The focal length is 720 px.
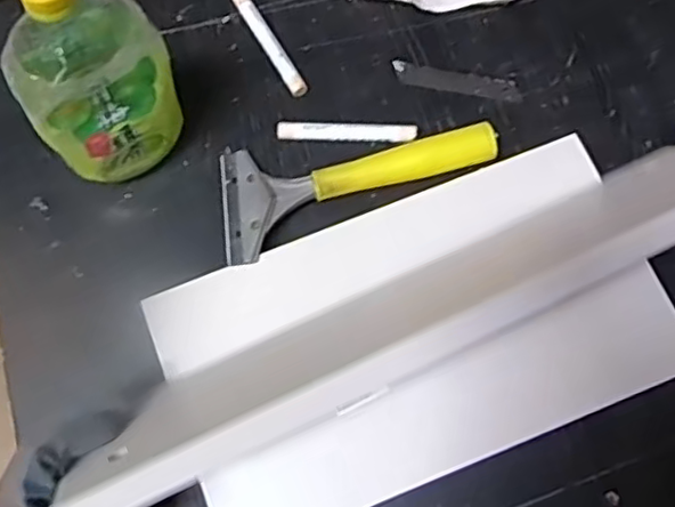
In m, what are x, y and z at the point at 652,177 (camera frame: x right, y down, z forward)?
(0.226, -0.054, 0.520)

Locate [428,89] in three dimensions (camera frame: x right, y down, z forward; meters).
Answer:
(0.074, -0.133, 0.585)

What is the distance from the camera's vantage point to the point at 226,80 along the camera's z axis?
585 mm

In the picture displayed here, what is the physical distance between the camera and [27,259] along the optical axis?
529mm

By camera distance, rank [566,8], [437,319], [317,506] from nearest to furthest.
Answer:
[317,506] → [437,319] → [566,8]

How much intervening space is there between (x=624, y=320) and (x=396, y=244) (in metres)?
0.173

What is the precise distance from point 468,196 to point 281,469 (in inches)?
9.68

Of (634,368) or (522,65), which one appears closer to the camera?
(634,368)

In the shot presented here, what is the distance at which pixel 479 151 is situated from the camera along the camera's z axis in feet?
1.770

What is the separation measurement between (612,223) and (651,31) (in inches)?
7.25

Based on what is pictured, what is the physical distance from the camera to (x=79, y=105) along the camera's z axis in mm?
460

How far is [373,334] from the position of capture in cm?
54.3

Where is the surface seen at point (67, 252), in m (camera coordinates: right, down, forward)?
(-0.203, 0.000, 0.534)

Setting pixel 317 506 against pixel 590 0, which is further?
pixel 590 0

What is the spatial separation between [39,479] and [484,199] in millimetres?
363

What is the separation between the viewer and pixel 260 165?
55.8 centimetres

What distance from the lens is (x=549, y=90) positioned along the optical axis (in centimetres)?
58.3

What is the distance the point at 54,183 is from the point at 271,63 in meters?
0.198

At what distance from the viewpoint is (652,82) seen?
586mm

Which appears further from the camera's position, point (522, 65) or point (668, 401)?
point (522, 65)

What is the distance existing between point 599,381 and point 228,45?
393 millimetres

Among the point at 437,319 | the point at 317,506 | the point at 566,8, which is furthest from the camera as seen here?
the point at 566,8

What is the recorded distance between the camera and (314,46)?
0.602 metres
